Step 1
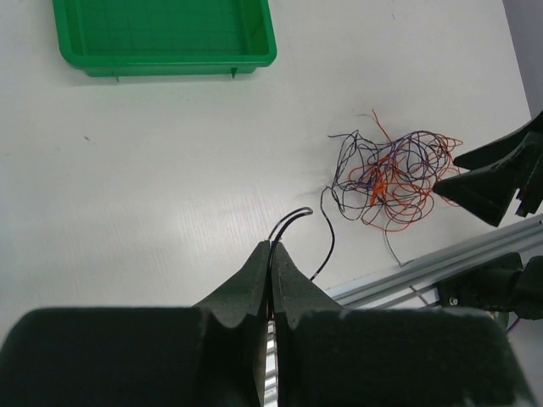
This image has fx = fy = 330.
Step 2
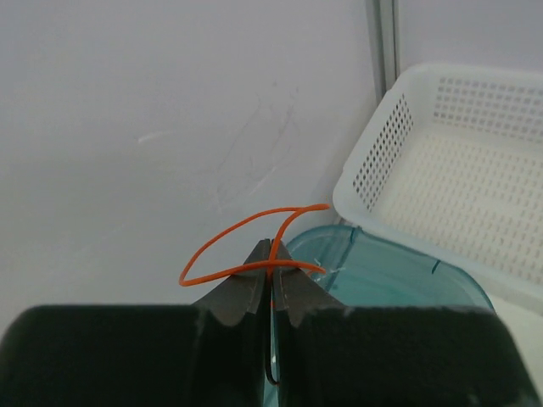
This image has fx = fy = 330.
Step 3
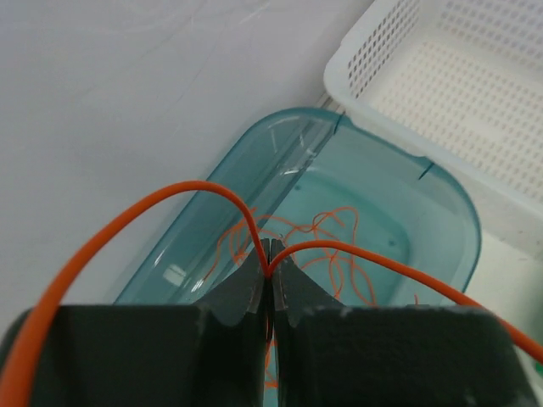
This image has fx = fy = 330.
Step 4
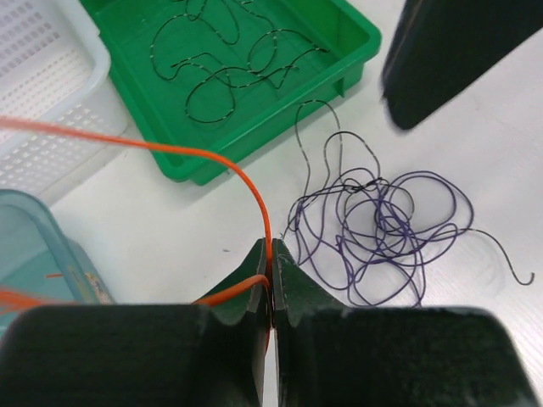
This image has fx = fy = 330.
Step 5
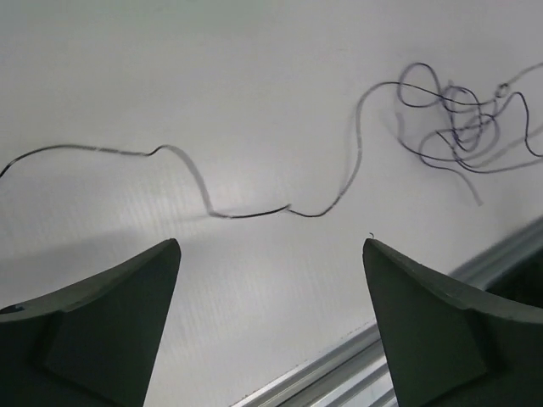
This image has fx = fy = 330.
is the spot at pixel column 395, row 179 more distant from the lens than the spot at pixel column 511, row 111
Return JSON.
{"answer": false}
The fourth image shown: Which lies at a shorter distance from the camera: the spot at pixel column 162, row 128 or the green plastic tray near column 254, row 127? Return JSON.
{"answer": "green plastic tray near column 254, row 127"}
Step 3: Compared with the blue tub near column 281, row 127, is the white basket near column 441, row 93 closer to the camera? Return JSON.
{"answer": false}
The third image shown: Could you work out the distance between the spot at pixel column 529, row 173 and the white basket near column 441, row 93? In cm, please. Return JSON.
{"answer_cm": 14.3}
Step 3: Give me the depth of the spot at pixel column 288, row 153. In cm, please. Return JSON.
{"answer_cm": 38.4}
